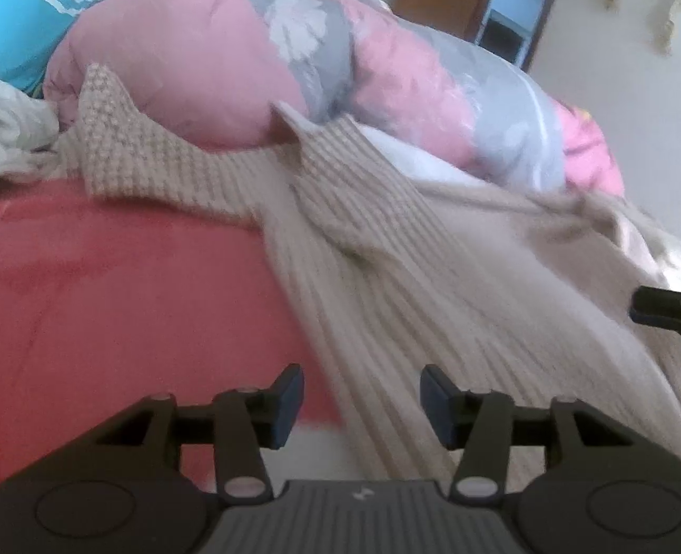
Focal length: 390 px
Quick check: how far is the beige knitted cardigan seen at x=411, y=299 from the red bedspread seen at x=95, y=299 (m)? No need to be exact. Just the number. 0.22
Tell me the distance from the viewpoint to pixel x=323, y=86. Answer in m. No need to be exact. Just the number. 0.55
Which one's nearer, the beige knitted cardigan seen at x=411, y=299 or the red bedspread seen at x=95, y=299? red bedspread
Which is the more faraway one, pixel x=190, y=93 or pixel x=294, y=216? pixel x=190, y=93
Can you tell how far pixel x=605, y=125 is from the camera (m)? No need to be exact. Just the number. 1.48
